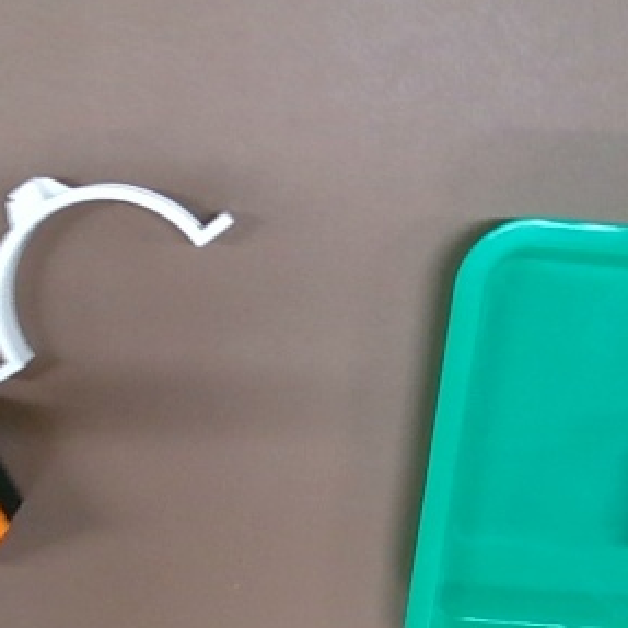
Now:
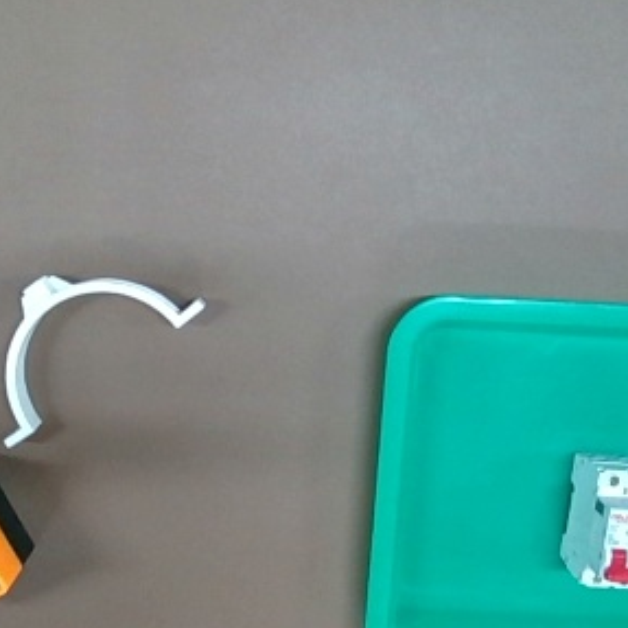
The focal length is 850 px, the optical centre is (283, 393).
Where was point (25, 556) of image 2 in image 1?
[11, 513]
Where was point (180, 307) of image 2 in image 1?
[202, 221]
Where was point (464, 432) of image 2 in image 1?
[536, 383]
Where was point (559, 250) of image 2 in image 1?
out of view
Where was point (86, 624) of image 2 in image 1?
[82, 591]
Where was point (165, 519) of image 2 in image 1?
[176, 474]
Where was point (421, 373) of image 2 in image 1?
[489, 311]
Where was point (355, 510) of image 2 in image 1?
[401, 471]
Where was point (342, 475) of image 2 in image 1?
[388, 430]
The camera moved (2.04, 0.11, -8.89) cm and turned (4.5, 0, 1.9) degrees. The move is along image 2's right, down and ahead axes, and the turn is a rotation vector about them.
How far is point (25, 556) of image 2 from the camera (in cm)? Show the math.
Match in image 1: (11, 513)
Lens distortion: small
With the camera's turn undone = (11, 513) rotated by (-4.5, 0, -1.9) degrees = (12, 591)
Disparity in y = 591 - 556 = 35 px
Pixels from centre = 591 - 393 = 198 px
Depth = (focal length * move down - pixels from centre * move ahead) / disparity = (850 * 0.11 - 198 * (-8.89)) / 35 = (93.5 - (-1760.22)) / 35 = 1853.72 / 35 = 53.0 cm
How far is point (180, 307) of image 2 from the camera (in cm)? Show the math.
Match in image 1: (202, 221)
Lens distortion: small
With the camera's turn undone = (202, 221) rotated by (-4.5, 0, -1.9) degrees = (199, 292)
Disparity in x = 199 - 180 = 19 px
Pixels from centre = 199 - 283 = -84 px
Depth = (focal length * move right - pixels from centre * move ahead) / disparity = (850 * 2.04 - (-84) * (-8.89)) / 19 = (1734 - 746.76) / 19 = 987.24 / 19 = 52.0 cm
